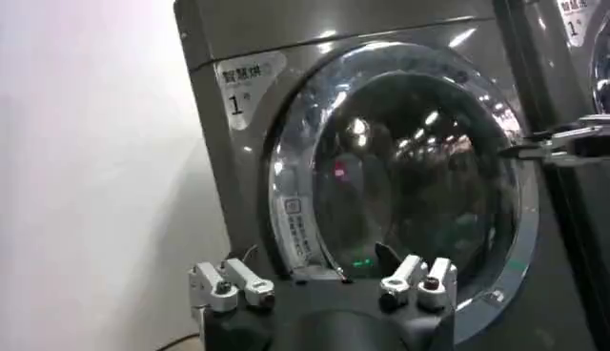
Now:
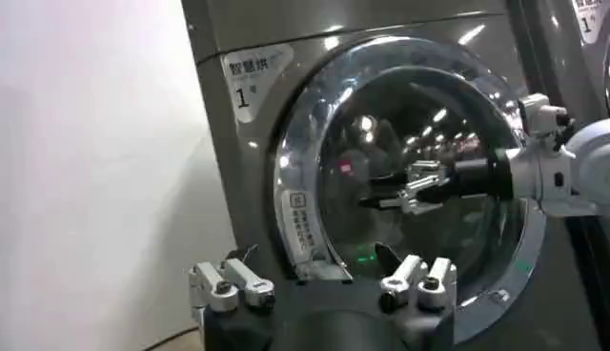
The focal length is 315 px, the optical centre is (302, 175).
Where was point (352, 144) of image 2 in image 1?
[345, 148]
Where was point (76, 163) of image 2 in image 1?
[69, 172]
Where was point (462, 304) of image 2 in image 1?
[458, 306]
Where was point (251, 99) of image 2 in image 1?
[244, 106]
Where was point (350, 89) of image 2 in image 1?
[343, 94]
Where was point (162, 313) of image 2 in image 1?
[159, 321]
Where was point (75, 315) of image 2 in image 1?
[70, 325]
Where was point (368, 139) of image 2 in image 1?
[361, 143]
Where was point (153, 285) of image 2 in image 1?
[149, 293]
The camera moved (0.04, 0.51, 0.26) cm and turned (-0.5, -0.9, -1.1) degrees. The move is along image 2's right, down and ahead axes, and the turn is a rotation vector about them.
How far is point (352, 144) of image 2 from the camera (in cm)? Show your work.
Match in image 1: (345, 148)
Lens distortion: small
Without the rotation = (345, 148) rotated by (0.5, 0.9, 1.1) degrees = (351, 146)
Shift in y = 146 - 144 = 2 px, too small to triangulate
Depth ≈ 55.6 cm
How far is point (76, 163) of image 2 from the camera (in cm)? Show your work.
Match in image 1: (69, 172)
Lens distortion: small
Without the rotation = (69, 172) rotated by (0.5, 0.9, 1.1) degrees = (77, 165)
Shift in y = 165 - 163 = 2 px, too small to triangulate
Depth ≈ 114.6 cm
